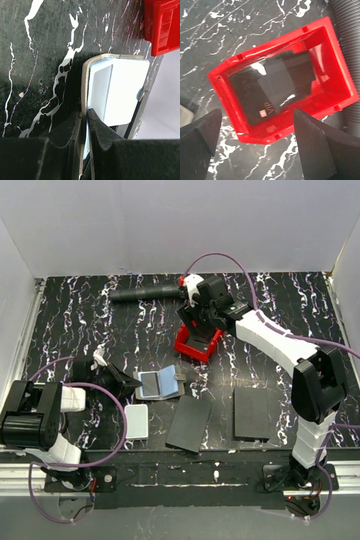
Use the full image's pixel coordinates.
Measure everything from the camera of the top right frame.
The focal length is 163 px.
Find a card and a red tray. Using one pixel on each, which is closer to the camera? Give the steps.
Card: at (268, 90), depth ≈ 27.0 cm
Red tray: at (339, 75), depth ≈ 22.1 cm
Compare the depths: 22.1 < 27.0
Closer: red tray
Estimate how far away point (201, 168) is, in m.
0.093
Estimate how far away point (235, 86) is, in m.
0.268
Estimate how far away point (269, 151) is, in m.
0.295
